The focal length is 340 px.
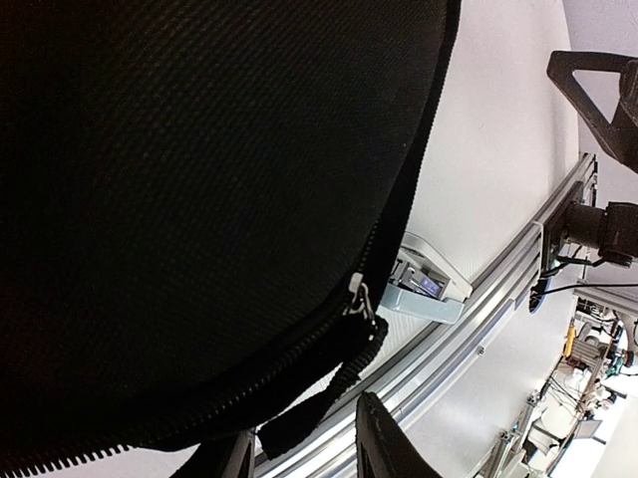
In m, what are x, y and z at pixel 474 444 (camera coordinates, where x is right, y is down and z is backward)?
(0.289, 0.375, -0.473)

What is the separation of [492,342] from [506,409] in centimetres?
30.5

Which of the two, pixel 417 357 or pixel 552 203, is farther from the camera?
pixel 552 203

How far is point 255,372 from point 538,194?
45.0 centimetres

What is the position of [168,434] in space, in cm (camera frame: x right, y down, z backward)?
(-2.7, 3.8, -5.3)

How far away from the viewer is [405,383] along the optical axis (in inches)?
10.71

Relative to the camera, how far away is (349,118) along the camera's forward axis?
6.8 cm

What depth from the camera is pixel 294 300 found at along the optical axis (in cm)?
7.3

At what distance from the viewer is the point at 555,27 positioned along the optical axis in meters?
0.35

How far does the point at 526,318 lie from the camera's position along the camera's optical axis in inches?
17.00

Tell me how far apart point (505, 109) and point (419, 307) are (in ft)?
0.74

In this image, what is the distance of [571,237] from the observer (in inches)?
16.17

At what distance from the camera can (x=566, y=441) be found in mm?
1558

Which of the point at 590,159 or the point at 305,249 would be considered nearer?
the point at 305,249

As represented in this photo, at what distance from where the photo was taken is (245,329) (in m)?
0.06

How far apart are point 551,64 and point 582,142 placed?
0.53m

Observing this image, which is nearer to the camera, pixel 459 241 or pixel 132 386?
pixel 132 386

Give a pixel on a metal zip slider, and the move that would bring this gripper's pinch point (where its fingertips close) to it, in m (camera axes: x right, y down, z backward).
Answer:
[359,300], offset (0.013, -0.034, 0.003)
